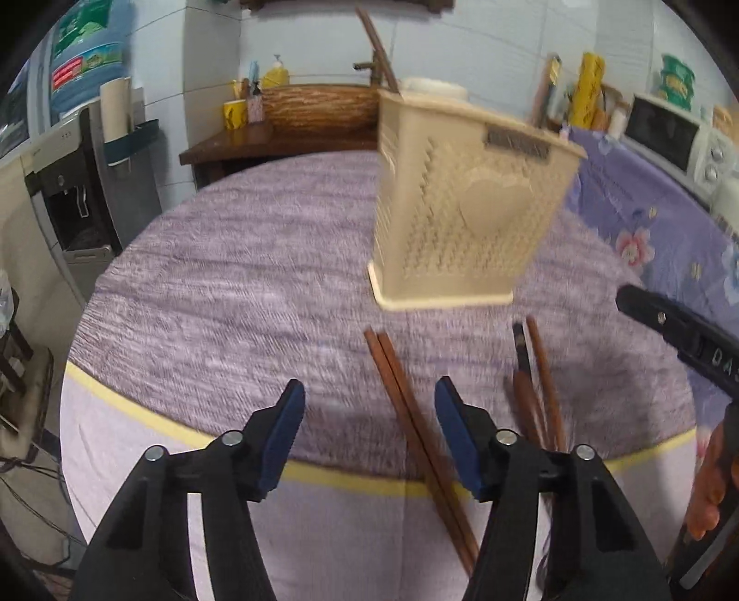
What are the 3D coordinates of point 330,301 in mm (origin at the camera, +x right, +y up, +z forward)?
(-32, 7, 226)

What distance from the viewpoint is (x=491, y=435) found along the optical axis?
76 millimetres

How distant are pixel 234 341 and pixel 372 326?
0.339 ft

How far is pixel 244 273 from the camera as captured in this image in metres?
0.241

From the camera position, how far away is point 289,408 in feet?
0.307

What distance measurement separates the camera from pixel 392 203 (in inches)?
6.53

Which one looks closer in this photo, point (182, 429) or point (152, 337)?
point (182, 429)

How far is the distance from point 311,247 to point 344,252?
3.4 centimetres

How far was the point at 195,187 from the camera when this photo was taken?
0.717m

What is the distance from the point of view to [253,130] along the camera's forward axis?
2.322 feet

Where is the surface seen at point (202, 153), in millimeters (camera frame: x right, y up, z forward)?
(-458, 427, 583)

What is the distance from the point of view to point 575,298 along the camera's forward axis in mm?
262

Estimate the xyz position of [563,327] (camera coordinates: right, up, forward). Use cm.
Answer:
(18.8, -1.6, 23.1)

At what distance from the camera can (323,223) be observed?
0.306 m

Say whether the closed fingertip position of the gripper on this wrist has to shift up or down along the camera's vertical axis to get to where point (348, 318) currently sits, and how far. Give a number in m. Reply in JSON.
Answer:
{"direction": "up", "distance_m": 0.028}

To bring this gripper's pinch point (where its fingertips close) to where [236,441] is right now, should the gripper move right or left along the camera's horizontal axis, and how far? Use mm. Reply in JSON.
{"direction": "left", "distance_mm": 39}

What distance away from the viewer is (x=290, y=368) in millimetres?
181

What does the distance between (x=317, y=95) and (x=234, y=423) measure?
708mm

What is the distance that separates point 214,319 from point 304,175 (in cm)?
30.5

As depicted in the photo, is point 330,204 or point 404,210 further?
point 330,204

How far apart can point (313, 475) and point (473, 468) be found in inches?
4.02

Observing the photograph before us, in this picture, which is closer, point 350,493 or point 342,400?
point 350,493

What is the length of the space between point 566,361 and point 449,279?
130 mm

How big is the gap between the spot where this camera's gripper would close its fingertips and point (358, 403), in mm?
46

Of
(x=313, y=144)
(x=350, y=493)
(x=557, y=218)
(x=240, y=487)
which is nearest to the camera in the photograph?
(x=240, y=487)

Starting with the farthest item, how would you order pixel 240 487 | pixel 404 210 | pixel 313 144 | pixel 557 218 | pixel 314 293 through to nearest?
pixel 313 144 → pixel 557 218 → pixel 314 293 → pixel 404 210 → pixel 240 487

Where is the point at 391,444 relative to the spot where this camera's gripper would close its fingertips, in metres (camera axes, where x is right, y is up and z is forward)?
(0.013, -0.044, 0.022)
